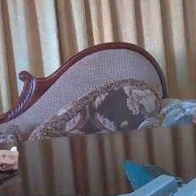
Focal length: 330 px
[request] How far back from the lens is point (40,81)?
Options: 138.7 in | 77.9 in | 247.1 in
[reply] 77.9 in
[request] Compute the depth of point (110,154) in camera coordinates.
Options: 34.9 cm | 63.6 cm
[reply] 63.6 cm
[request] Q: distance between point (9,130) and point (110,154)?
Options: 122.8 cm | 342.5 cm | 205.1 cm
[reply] 122.8 cm
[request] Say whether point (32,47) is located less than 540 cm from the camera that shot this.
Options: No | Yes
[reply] Yes
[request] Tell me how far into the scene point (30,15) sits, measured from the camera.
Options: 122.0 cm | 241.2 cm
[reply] 241.2 cm
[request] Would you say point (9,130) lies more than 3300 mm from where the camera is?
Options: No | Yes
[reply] No
